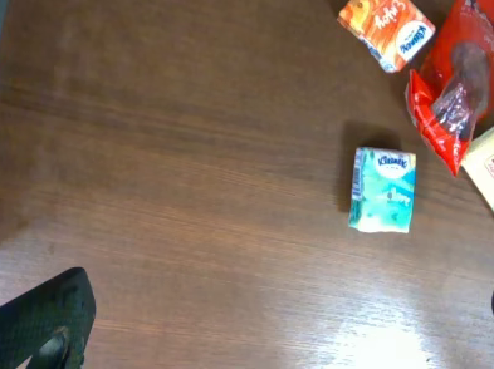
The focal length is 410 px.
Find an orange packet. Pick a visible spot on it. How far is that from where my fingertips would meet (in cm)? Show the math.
Where the fingertips would meet: at (292, 288), depth: about 9.5 cm
Orange packet: at (380, 16), depth: about 35.0 cm
Forward = object depth - fingertip depth = 35.0 - 9.5 = 25.5 cm
Right of the fingertips: about 7.3 cm
Down from the fingertips: about -14.3 cm
Total distance = sqrt(forward^2 + right^2 + down^2) = sqrt(25.5^2 + 7.3^2 + (-14.3)^2) = 30.1 cm
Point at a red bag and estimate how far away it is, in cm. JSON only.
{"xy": [480, 60], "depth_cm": 36.6}
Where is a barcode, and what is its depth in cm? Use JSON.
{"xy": [361, 153], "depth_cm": 37.0}
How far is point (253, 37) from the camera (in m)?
0.36
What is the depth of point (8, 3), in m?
0.32
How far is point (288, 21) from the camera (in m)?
0.37
